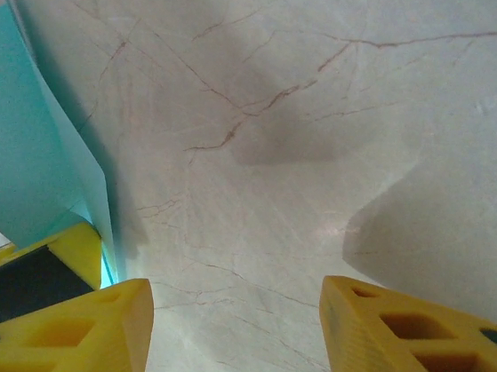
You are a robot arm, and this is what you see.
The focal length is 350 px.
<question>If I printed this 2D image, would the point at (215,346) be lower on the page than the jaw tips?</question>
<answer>Yep</answer>
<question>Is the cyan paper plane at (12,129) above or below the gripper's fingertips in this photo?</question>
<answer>Above</answer>
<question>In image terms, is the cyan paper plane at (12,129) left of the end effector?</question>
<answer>Yep</answer>
